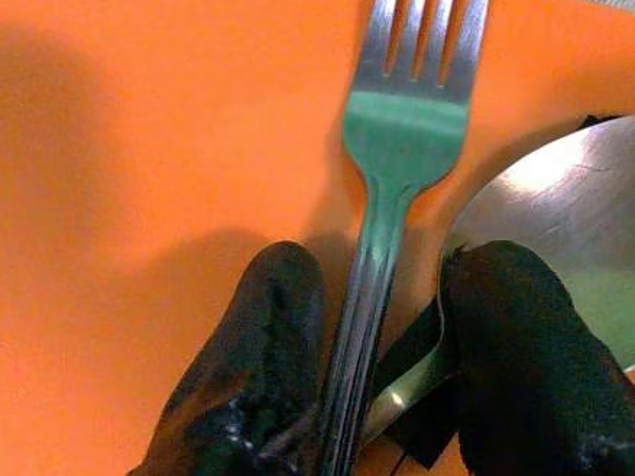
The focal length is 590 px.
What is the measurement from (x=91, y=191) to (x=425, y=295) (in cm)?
6.4

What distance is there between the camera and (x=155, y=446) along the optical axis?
0.066 metres

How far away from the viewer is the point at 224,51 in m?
0.124

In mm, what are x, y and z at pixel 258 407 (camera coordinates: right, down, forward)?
(-6, 19, 66)

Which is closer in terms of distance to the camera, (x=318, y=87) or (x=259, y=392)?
(x=259, y=392)

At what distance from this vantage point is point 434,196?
11.2cm

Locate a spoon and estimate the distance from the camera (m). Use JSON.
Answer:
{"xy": [618, 224], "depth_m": 0.102}

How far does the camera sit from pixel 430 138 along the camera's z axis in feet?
0.366

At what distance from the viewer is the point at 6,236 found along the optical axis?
10.9 cm

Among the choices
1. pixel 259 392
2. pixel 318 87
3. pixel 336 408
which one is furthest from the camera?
pixel 318 87

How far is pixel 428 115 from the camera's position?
0.113m

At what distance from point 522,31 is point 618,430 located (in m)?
0.092

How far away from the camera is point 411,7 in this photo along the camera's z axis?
0.123 m

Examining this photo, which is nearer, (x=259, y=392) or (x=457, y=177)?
(x=259, y=392)

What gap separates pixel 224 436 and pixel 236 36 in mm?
89

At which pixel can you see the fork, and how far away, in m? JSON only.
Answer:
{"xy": [411, 125], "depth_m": 0.113}

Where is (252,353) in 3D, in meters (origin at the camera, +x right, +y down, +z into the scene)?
(-0.008, 0.014, 0.071)

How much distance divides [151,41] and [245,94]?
2.4 centimetres

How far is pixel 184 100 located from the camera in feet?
0.390
